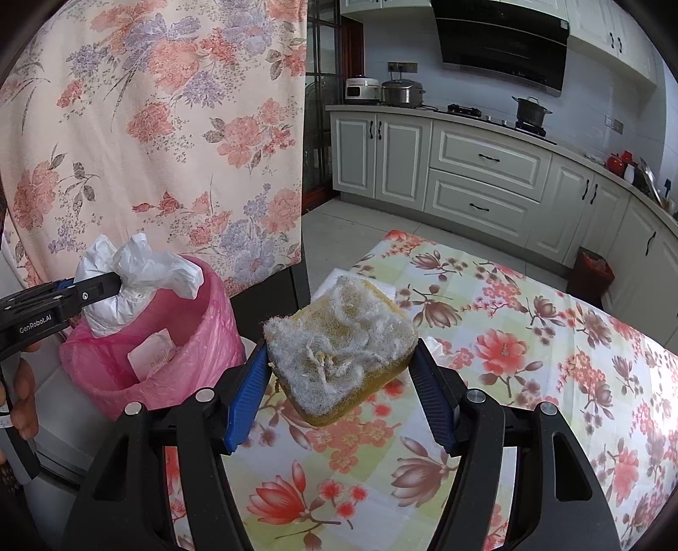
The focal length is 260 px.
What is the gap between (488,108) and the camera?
1.359 metres

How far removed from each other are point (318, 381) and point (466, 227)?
1.721 m

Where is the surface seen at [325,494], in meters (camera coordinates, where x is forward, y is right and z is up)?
(0.174, -0.014, -0.190)

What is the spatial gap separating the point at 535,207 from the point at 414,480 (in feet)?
5.204

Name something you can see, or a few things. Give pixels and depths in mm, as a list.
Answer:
- paper slip (155,354): 325 mm
- bag (135,284): 146 mm
- floral table (529,360): 258 mm
- sponge (341,352): 101 mm

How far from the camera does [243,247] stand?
57.0 cm

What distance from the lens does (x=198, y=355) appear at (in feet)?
0.719

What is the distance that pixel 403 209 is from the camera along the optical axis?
1770 millimetres

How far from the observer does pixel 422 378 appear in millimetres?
92

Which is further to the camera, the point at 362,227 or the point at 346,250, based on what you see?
the point at 362,227

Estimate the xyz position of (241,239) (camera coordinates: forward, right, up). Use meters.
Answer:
(0.559, -0.225, 0.093)

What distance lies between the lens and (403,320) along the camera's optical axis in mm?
109

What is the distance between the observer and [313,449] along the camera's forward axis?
0.209 metres

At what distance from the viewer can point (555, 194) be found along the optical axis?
1.047m

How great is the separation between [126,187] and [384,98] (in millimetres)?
1727

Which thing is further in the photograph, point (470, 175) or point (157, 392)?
point (470, 175)

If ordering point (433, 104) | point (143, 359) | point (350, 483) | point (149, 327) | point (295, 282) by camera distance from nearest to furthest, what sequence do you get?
1. point (350, 483)
2. point (143, 359)
3. point (149, 327)
4. point (295, 282)
5. point (433, 104)

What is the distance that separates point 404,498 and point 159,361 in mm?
385
